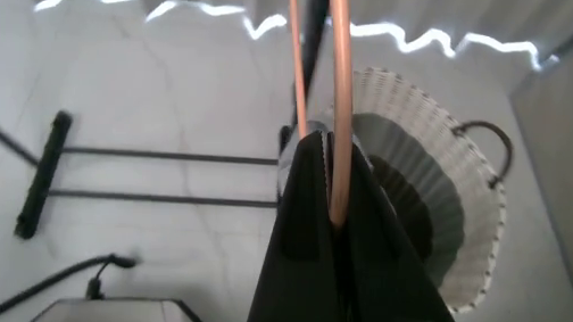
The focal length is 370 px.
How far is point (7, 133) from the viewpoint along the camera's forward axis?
1172 mm

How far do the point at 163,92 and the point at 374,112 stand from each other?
746 millimetres

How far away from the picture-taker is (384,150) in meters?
1.042

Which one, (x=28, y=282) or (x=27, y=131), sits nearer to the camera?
(x=28, y=282)

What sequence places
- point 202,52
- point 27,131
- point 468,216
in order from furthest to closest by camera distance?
point 202,52 > point 27,131 > point 468,216

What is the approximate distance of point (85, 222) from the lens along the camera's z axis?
1.082 metres

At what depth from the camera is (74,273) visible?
3.348ft

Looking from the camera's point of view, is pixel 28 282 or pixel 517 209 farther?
pixel 517 209

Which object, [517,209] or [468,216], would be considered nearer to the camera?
[468,216]

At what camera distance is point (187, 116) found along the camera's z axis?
4.115ft

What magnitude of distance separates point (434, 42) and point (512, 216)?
0.735 metres

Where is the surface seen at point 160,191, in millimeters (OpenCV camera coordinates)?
(-388, 94, 1141)

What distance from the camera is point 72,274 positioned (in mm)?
1019

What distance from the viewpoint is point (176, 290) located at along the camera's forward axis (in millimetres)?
1030

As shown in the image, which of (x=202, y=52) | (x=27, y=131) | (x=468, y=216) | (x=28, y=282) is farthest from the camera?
(x=202, y=52)

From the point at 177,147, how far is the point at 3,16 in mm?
863

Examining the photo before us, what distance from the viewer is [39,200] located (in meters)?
1.073

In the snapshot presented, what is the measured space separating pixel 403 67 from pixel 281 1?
1.734 feet

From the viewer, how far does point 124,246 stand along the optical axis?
106.6cm

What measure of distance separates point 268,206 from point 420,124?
512mm

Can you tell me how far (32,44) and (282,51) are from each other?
0.903 meters

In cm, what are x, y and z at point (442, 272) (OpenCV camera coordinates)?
(35.1, 25.1, 81.9)

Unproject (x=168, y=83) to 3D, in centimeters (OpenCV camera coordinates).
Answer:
(-41.6, -27.4, 130.1)
